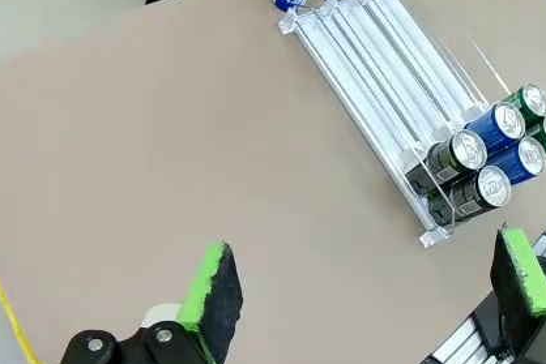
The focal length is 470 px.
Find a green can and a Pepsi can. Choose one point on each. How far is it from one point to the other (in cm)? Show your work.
Green can: pixel (529, 99), depth ≈ 61.3 cm
Pepsi can: pixel (500, 128), depth ≈ 57.0 cm
Difference across the image ≈ 7.1 cm
Depth difference = 61.3 - 57.0 = 4.3 cm
Distance = sqrt(difference across the image^2 + depth difference^2) = sqrt(7.1^2 + 4.3^2) = 8.3 cm
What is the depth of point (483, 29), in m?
0.865
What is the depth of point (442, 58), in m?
0.780
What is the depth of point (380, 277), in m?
0.577
